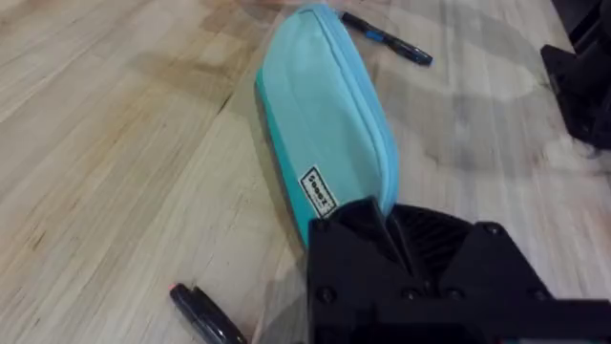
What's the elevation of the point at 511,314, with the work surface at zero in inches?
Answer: Roughly 6.6 inches.
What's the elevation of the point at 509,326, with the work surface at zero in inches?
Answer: Roughly 6.6 inches.
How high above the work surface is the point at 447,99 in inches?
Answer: Roughly 0.0 inches.
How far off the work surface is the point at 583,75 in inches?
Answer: Roughly 1.3 inches.
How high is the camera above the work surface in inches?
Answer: Roughly 9.2 inches.
